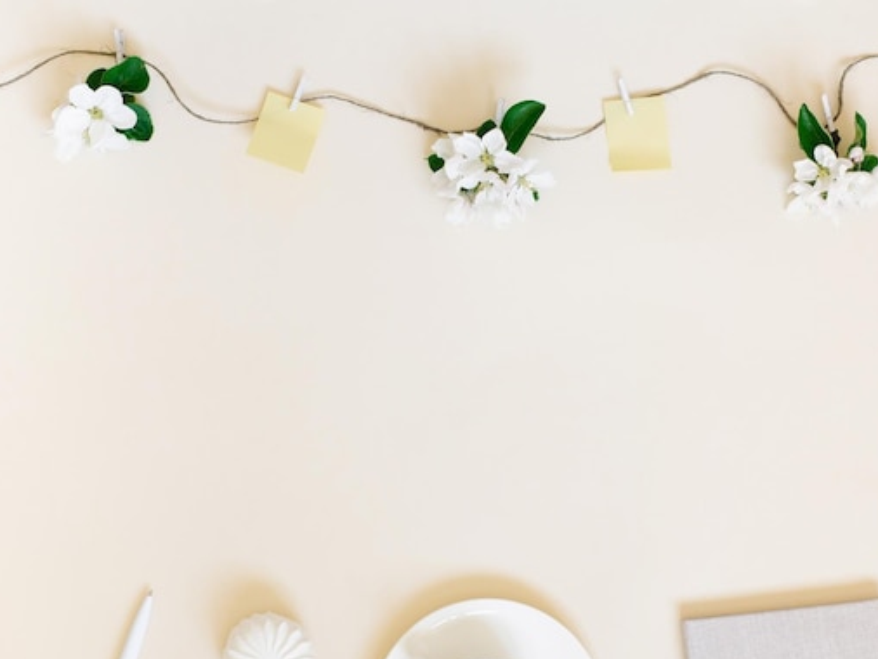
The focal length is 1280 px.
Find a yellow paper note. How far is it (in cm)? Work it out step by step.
Pixel: (285, 132)
Endpoints: (273, 162), (302, 103)
Span in the image = sqrt((302 - 273)^2 + (162 - 103)^2) = 66 px
Real span: about 4.8 cm
Depth = focal length * real span / span in the image = 1280 * 4.8 / 66 = 93.1 cm
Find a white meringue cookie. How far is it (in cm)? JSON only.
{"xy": [268, 658], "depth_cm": 87.8}
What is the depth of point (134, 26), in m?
0.947
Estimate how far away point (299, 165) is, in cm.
93.4
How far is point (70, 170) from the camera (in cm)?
92.7
